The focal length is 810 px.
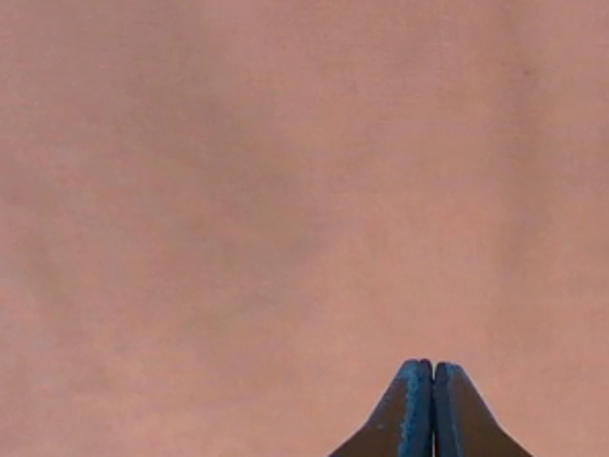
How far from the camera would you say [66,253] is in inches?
8.58

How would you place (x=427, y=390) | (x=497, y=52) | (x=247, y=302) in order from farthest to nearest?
(x=247, y=302)
(x=497, y=52)
(x=427, y=390)

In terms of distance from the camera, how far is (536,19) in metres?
0.185

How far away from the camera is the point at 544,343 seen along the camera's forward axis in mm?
203

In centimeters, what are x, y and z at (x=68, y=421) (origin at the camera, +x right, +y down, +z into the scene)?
(-6.4, 5.3, 23.0)

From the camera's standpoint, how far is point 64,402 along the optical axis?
229 millimetres

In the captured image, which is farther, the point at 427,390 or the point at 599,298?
the point at 599,298

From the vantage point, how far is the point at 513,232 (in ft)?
0.647

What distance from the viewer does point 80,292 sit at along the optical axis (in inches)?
8.67

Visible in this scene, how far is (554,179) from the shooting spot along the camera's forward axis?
0.193 meters

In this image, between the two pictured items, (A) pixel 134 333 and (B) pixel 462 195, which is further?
(A) pixel 134 333

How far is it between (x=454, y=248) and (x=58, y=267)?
0.102m

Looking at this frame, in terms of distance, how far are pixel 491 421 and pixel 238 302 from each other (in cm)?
11.4

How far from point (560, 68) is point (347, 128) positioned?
2.09 inches

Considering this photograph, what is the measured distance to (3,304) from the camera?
22.5cm

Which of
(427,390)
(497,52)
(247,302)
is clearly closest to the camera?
(427,390)

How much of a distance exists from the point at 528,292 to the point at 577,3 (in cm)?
7.1

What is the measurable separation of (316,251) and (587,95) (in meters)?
0.077

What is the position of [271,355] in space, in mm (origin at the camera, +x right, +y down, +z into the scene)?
(-8, 34, 216)

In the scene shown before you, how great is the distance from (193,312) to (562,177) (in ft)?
0.332

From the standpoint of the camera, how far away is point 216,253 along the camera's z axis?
0.212m

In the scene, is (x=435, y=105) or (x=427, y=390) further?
(x=435, y=105)

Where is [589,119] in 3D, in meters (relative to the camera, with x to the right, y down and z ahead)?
(0.069, -0.026, 0.188)
